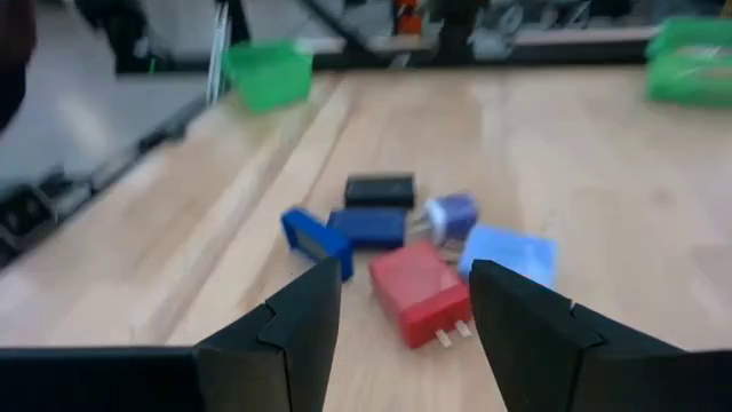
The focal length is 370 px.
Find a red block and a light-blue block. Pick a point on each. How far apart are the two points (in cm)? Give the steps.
Red block: at (420, 290), depth ≈ 22.0 cm
Light-blue block: at (522, 252), depth ≈ 23.4 cm
Difference across the image ≈ 7.0 cm
Depth difference = 23.4 - 22.0 = 1.4 cm
Distance = √(difference across the image² + depth difference²) = √(7.0² + 1.4²) = 7.1 cm
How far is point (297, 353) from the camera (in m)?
0.065
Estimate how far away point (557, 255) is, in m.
0.266
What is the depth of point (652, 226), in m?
0.279
